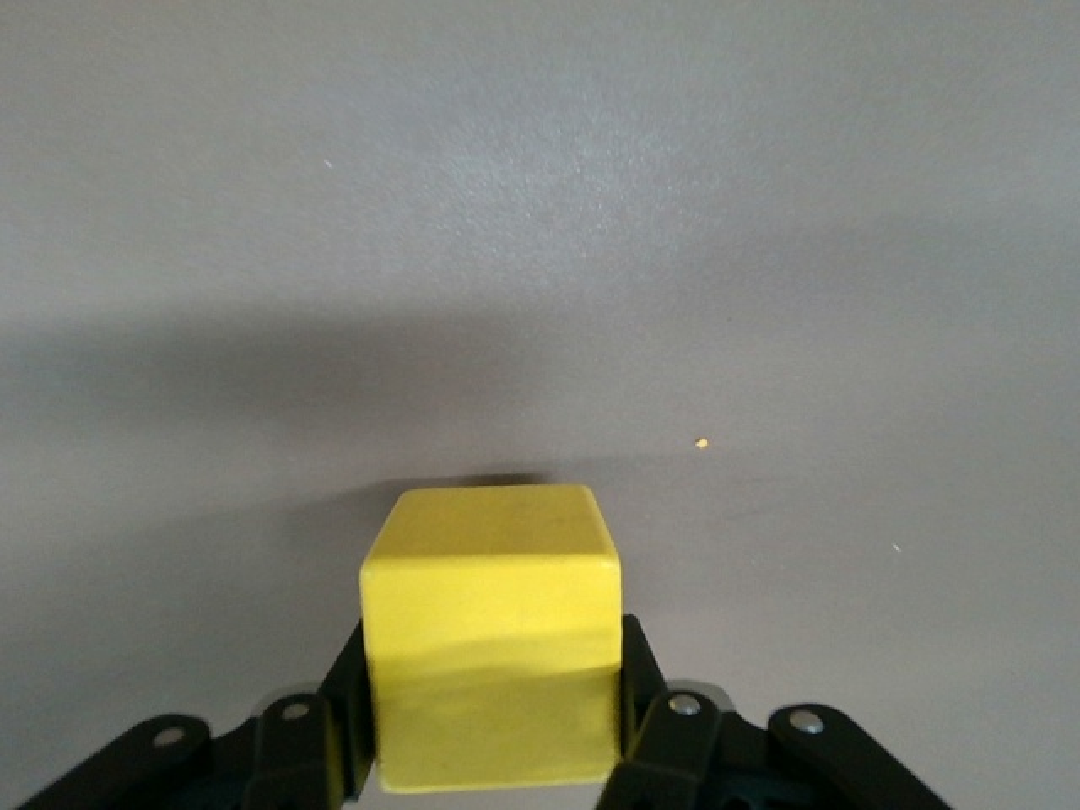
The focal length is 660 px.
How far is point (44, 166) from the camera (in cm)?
15.6
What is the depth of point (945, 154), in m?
0.195
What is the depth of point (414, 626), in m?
0.126
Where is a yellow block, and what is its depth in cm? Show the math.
Position in the image: (493, 586)
Endpoints: (367, 642), (620, 631)
Apparent size = √((620 − 367)² + (642 − 631)²) = 253 px
True size ≈ 4.9 cm
Distance = focal length × true size ÷ apparent size = 660 × 4.9 ÷ 253 = 12.8 cm
